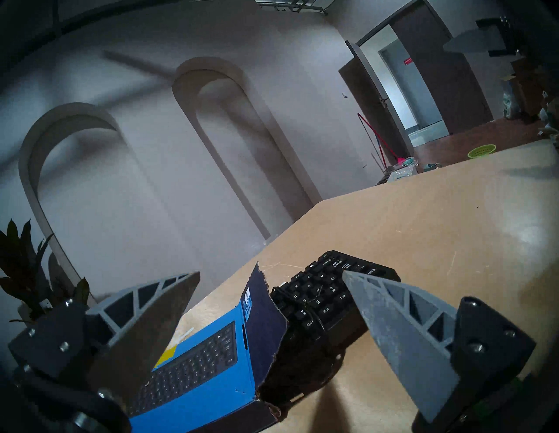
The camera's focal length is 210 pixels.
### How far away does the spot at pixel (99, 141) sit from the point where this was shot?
Depth: 1.43 m.

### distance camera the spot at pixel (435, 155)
Around 2.69 m.

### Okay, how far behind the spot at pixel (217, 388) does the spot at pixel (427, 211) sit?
That's about 0.13 m.

